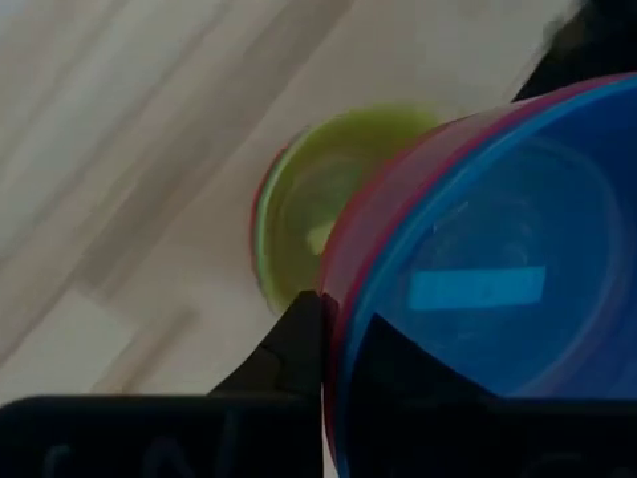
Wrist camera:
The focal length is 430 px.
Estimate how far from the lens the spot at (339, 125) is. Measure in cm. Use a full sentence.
Measured from the camera, the spot at (339, 125) is 24.9 centimeters away.

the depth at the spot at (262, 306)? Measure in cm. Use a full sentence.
The range from the camera to the spot at (262, 306) is 25.2 centimeters.

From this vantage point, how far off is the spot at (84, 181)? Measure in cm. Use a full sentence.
The spot at (84, 181) is at a depth of 21.5 centimeters.

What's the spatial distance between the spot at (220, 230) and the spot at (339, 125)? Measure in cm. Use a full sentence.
The segment joining the spot at (220, 230) and the spot at (339, 125) has a length of 9.0 centimeters.

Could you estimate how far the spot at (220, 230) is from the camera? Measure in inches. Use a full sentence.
Seen from the camera, the spot at (220, 230) lies at a depth of 9.5 inches.

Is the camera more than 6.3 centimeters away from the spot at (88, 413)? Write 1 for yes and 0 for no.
0

